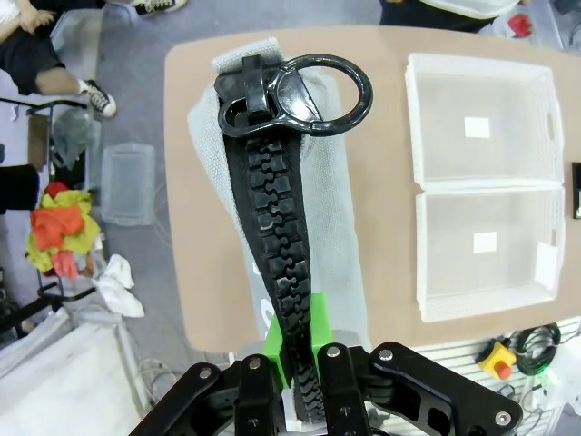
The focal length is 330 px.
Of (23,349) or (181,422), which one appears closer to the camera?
(181,422)

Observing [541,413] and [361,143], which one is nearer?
[361,143]

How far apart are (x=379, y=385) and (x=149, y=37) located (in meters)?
1.724

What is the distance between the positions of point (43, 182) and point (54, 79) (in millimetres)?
545

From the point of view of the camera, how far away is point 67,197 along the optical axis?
51.23 inches

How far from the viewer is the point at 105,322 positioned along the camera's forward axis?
160.8 cm

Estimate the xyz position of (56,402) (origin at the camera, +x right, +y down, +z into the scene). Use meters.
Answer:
(-1.009, 0.771, 0.999)

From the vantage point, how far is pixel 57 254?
4.321 ft

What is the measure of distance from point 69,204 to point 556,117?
5.776ft

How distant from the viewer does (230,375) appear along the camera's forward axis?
0.110m

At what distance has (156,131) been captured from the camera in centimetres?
139.2

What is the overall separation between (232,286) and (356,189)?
27.9 cm

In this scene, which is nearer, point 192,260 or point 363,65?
point 363,65

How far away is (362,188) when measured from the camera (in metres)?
0.543

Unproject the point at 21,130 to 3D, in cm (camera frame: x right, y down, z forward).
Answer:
(-166.2, -56.9, 147.4)

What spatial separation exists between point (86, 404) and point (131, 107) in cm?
145.1

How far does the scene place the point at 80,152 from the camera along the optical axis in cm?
131.1

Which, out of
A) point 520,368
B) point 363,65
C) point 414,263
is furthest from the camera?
point 520,368

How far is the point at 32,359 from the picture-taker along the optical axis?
108.7 cm

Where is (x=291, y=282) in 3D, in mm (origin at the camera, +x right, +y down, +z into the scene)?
(0, 21, 116)

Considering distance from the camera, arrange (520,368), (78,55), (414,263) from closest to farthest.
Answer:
(414,263), (520,368), (78,55)

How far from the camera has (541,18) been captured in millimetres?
1121

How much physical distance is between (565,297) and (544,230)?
0.196m
